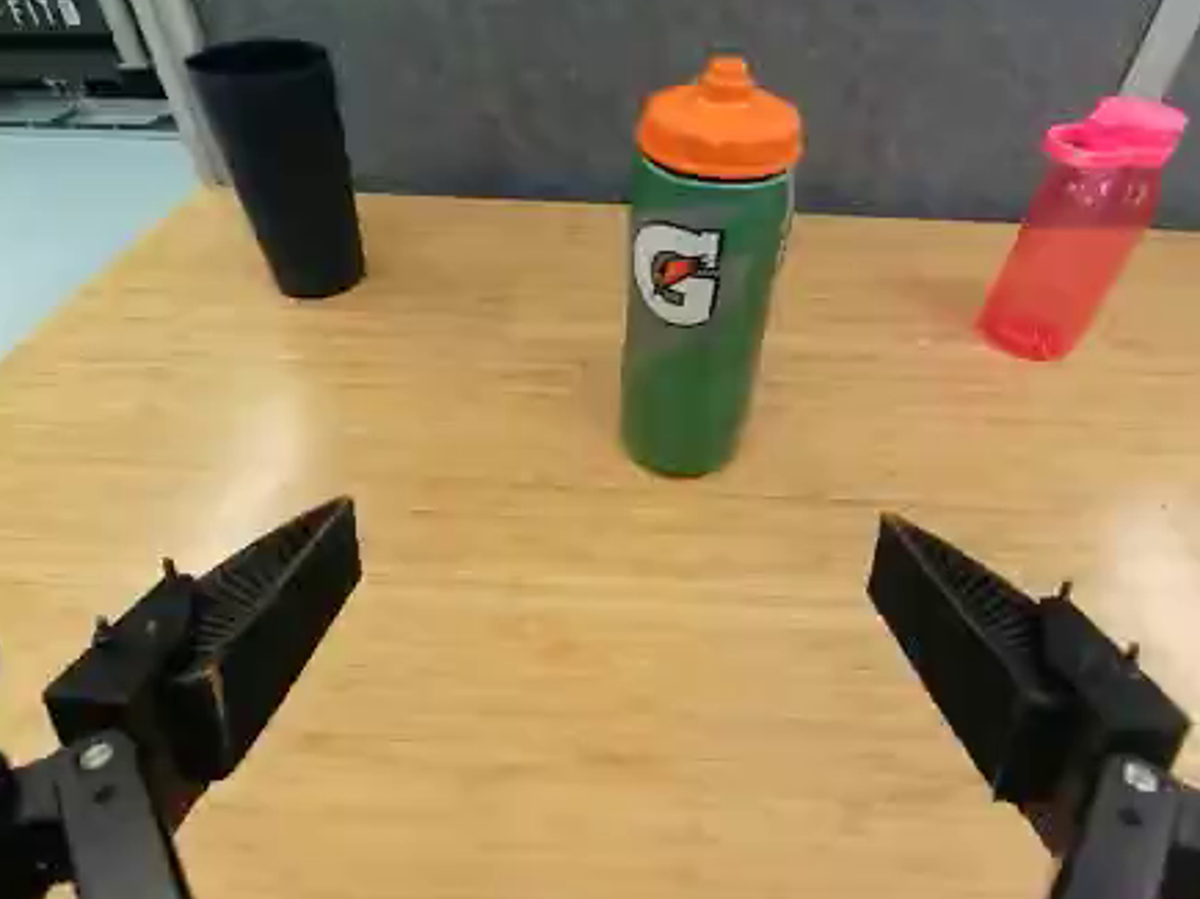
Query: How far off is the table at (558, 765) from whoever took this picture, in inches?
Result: About 10.2 in.
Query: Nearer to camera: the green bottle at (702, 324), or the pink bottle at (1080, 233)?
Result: Pretty sure it's the green bottle.
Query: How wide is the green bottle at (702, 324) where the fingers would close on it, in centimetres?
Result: Looks like 6.7 cm.
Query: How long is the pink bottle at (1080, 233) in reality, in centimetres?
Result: That's around 17.3 cm.
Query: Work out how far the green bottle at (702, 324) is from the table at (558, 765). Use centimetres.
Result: My estimate is 19.4 cm.
